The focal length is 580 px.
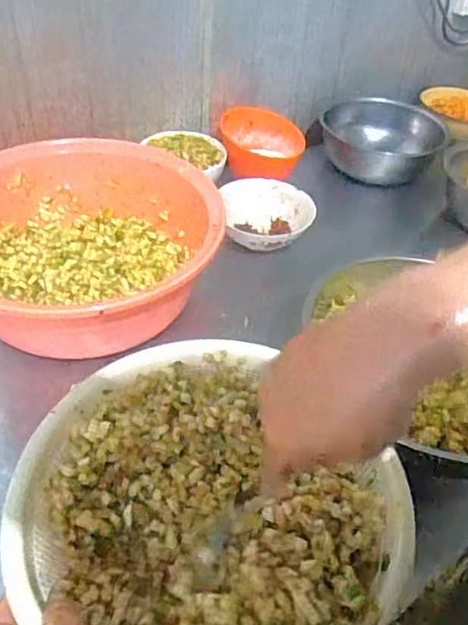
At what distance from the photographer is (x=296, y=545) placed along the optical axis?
0.38m

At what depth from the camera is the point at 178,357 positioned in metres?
0.50

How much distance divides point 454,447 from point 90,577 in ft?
1.04

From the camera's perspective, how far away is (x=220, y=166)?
90.0 centimetres

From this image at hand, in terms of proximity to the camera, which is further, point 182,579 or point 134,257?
point 134,257

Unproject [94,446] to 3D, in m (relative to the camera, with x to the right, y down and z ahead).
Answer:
(-0.106, 0.102, 0.446)

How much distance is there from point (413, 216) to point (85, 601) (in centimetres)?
96.2

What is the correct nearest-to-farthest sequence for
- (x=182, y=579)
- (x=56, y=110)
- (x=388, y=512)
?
(x=182, y=579), (x=388, y=512), (x=56, y=110)

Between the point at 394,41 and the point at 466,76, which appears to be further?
the point at 466,76

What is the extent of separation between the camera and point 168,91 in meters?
0.94

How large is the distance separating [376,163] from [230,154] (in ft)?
0.85

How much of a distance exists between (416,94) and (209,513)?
1.09 metres

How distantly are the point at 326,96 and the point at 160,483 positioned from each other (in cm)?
92.5

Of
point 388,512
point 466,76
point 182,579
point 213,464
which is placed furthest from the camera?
point 466,76

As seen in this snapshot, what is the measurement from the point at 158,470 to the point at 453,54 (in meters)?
1.15

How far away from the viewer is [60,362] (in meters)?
0.66

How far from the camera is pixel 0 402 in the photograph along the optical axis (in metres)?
0.62

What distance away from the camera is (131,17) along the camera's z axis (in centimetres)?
81.1

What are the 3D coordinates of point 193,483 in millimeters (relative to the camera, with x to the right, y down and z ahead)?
(-31, 130, 446)

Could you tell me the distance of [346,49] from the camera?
3.609ft

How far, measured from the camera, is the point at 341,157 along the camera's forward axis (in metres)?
1.00

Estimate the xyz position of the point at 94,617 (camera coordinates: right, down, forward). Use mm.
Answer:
(-92, 201, 388)

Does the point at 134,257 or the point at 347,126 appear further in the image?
the point at 347,126
